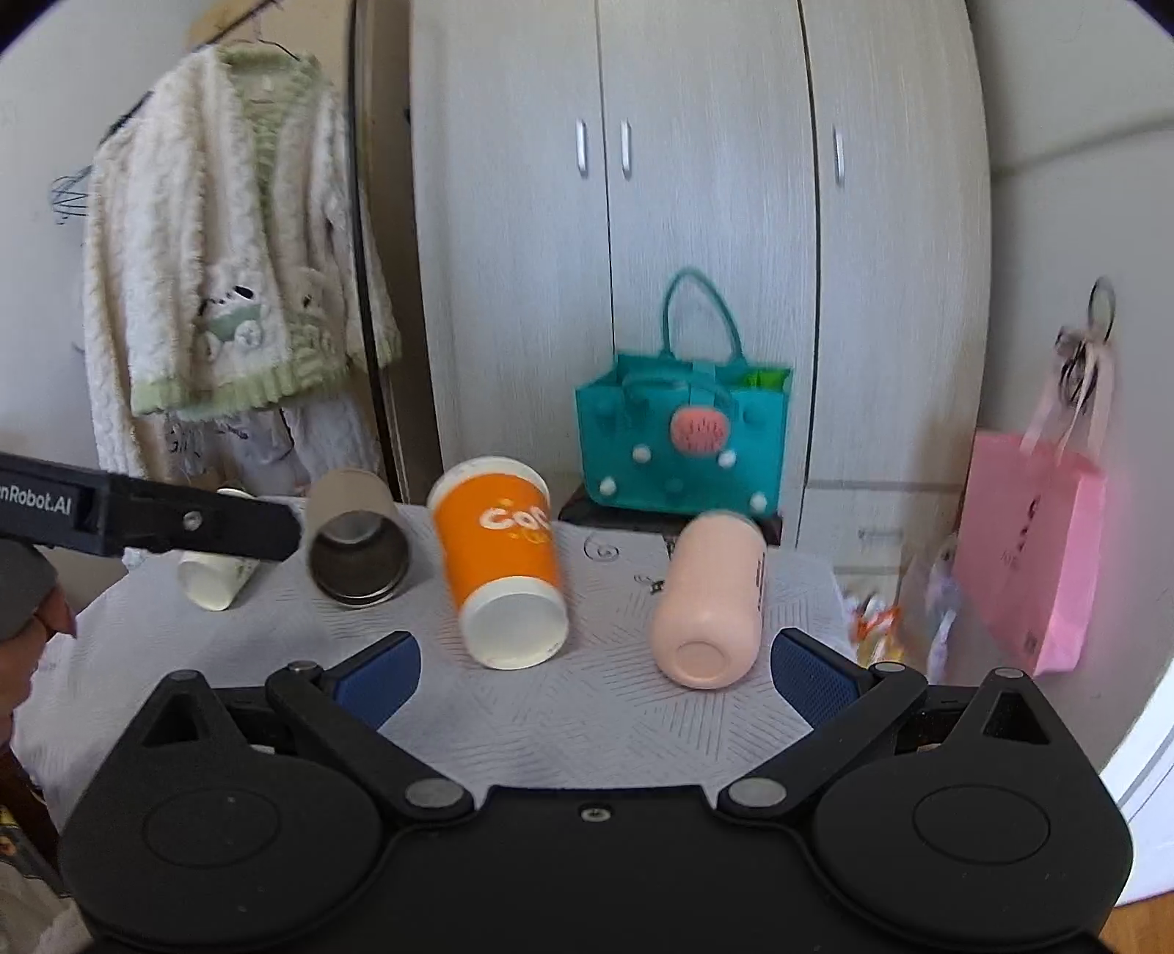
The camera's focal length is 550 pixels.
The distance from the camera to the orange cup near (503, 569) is 29.2 centimeters.
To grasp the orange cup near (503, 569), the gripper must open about 6.8 centimeters.
